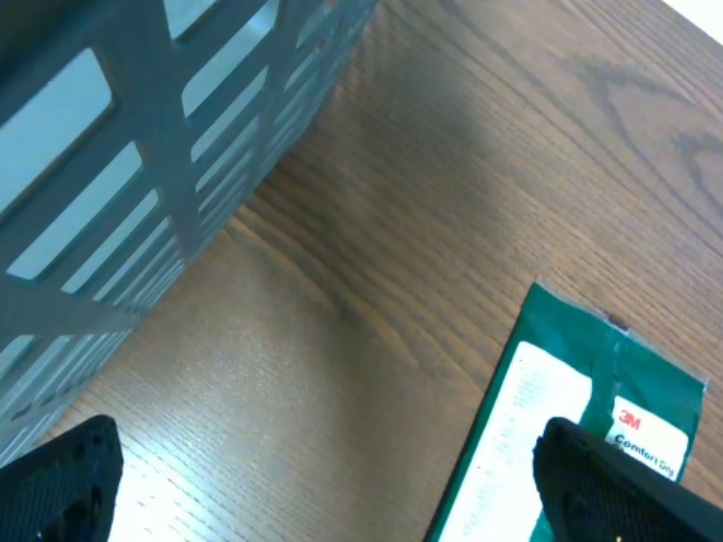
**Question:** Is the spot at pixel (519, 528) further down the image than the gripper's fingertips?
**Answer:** Yep.

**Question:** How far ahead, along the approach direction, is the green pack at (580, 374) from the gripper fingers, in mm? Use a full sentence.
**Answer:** For the fingertips to be even with the green pack at (580, 374), the arm must advance 174 millimetres.

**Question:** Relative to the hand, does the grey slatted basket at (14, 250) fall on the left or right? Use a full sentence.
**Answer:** Aligning the TCP with the grey slatted basket at (14, 250) requires a shift to the left.

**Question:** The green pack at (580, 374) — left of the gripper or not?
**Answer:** nope

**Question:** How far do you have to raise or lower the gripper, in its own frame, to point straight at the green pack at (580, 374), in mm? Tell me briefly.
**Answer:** The gripper should go 119 millimetres down.

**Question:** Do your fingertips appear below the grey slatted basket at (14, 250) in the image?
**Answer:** Yep.

